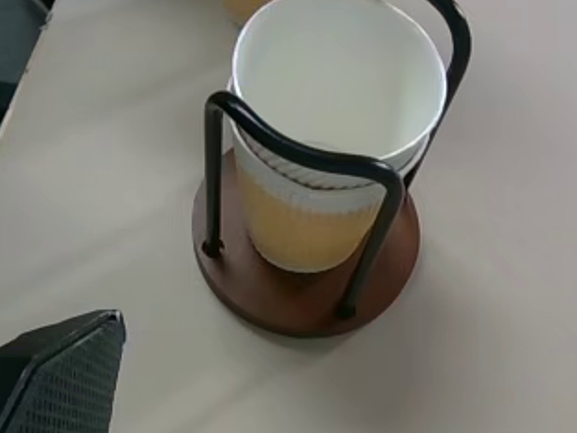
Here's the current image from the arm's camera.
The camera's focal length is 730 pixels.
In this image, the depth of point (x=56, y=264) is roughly 12.9 inches.
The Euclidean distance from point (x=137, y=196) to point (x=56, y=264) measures 1.9 inches.
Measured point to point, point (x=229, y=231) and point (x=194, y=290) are 1.2 inches apart.
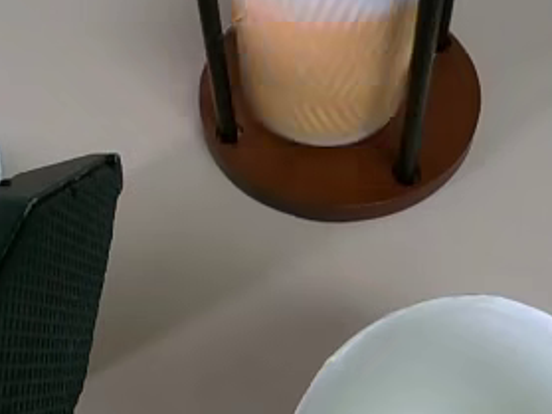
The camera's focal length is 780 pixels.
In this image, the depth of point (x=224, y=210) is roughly 10.9 inches.
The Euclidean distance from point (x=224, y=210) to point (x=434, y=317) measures 5.0 inches.
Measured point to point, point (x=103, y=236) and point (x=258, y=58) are 5.9 inches apart.
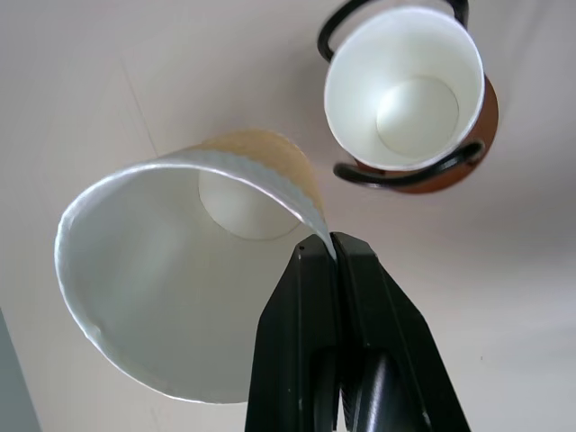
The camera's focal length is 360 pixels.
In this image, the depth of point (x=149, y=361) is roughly 4.0 inches.
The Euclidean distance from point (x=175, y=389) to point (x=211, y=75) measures 12.5 inches.
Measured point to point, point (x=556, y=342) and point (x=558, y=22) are 8.7 inches apart.
